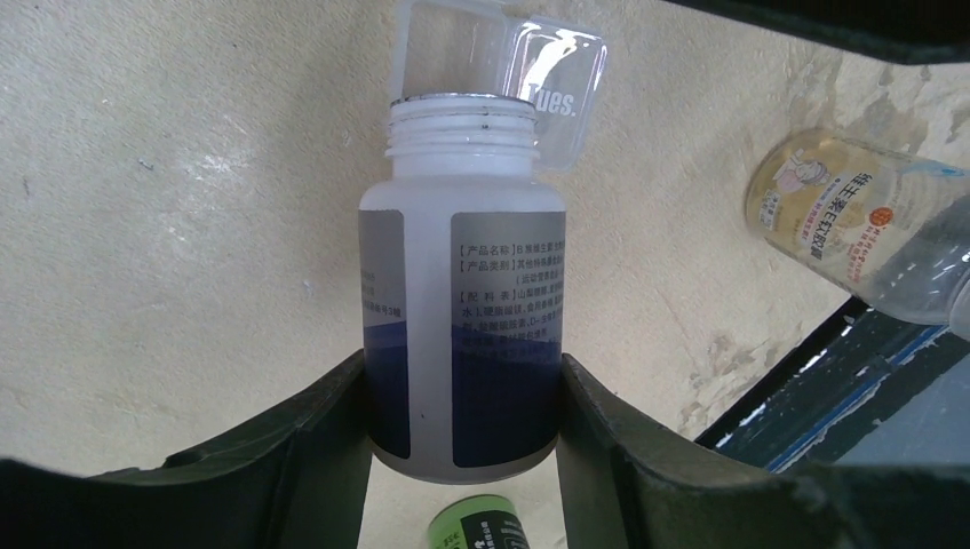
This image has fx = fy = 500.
Input: gripper aperture needed for the white bottle at pixel column 462, row 222?
Output: 44 millimeters
Input: Between the container at pixel column 857, row 206 and the grey-and-dark-blue printed label at pixel column 507, row 243, what's closest to the camera?
Output: the grey-and-dark-blue printed label
Input: distance camera the white bottle at pixel column 462, row 222
Output: 96 millimeters
Input: Roughly how long would you say the white bottle at pixel column 462, row 222 is?
Output: 83 millimeters
Input: How far are the grey-and-dark-blue printed label at pixel column 507, row 243 and the white bottle at pixel column 462, row 222 from each other?
Output: 10 millimeters
